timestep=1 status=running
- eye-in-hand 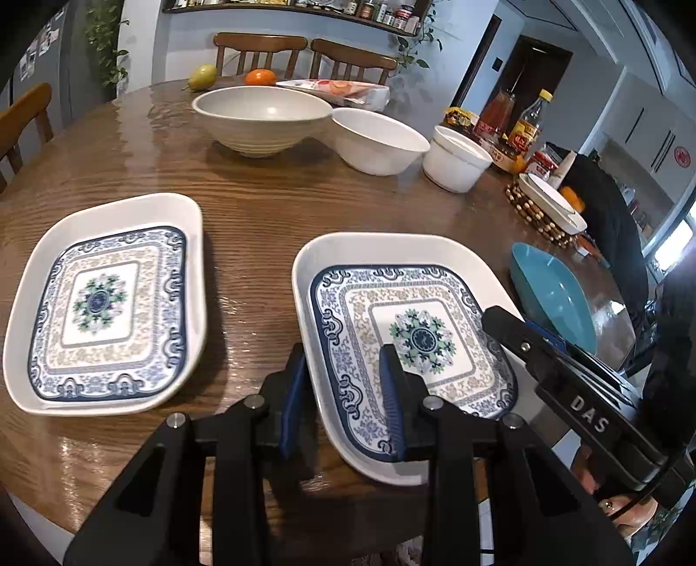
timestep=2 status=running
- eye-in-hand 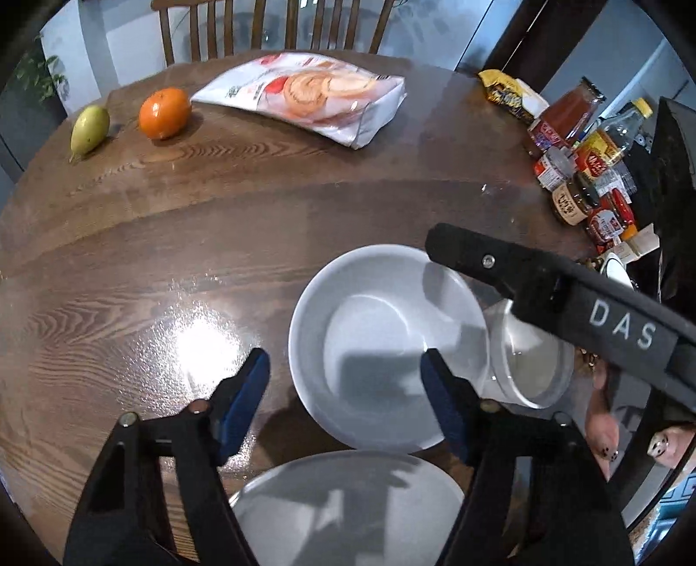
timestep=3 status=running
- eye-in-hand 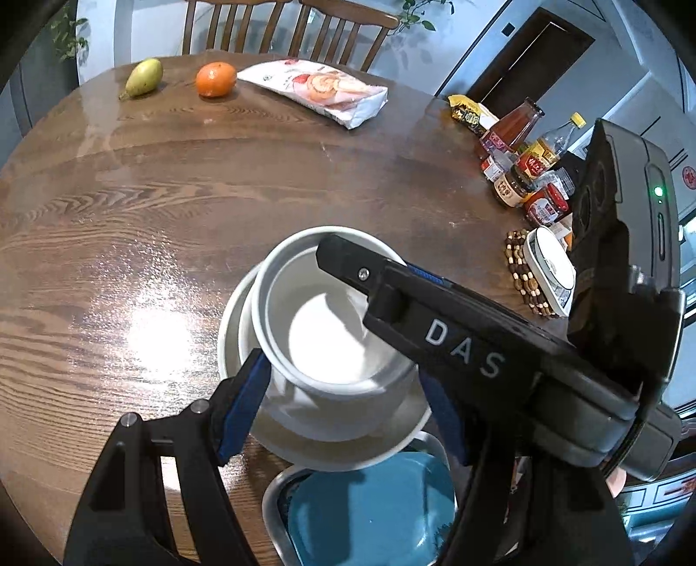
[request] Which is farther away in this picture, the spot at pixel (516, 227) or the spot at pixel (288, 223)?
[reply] spot at pixel (516, 227)
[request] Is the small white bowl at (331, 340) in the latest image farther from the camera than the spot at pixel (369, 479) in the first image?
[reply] yes
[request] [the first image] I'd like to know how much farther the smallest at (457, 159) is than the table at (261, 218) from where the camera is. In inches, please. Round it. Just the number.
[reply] 3
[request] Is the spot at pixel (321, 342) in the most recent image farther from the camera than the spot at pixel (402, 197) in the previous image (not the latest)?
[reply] no
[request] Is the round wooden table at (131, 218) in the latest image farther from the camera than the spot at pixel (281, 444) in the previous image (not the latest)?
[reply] yes
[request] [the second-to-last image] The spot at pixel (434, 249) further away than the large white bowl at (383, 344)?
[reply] no
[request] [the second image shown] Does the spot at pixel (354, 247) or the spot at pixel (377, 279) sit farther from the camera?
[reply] spot at pixel (354, 247)
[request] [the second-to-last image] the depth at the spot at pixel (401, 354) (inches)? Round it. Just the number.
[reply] 7
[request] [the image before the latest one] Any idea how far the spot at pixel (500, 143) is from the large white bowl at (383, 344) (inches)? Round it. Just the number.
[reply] 14
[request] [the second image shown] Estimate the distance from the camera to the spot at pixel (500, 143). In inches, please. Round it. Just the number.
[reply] 12
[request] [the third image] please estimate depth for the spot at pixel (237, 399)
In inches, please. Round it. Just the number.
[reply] 3
